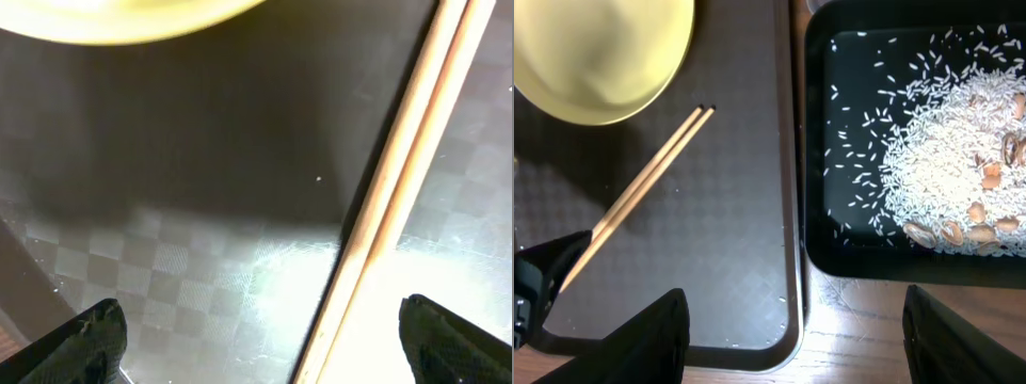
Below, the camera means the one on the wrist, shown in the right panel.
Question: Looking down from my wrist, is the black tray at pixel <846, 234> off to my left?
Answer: No

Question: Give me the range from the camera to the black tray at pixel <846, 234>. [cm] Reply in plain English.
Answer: About 28 cm from the camera.

